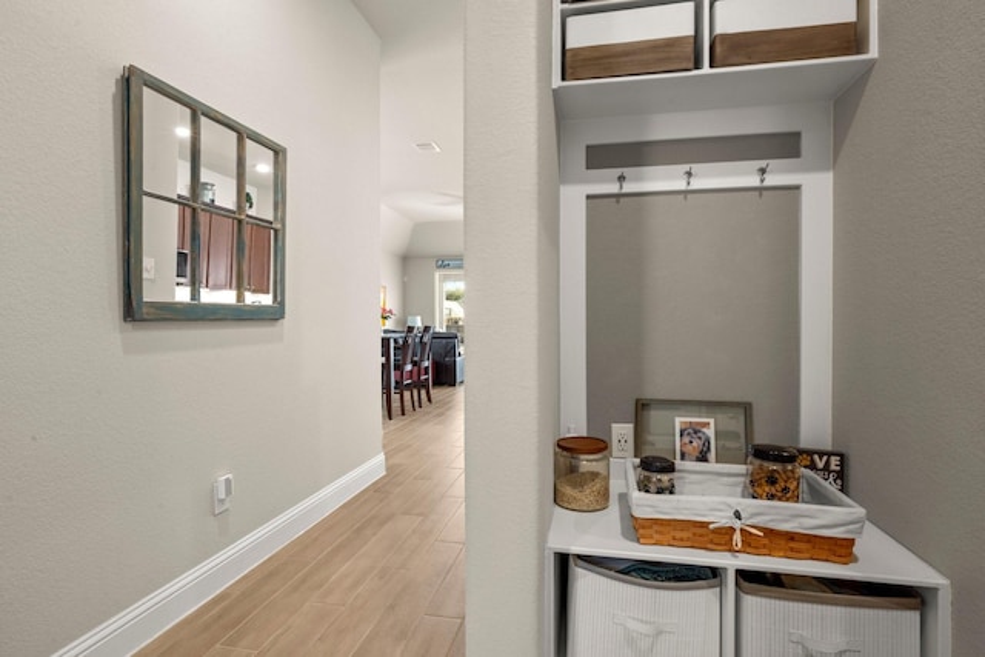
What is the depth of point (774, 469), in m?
1.235
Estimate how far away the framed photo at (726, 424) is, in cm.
152.5
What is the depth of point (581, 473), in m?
1.382
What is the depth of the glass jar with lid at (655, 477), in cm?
128.1
